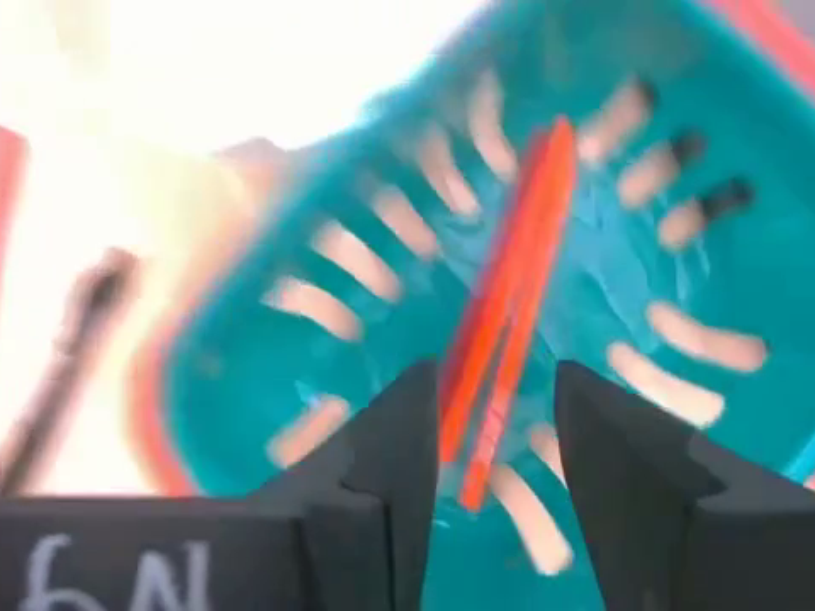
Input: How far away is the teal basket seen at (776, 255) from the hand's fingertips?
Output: About 6.1 in.
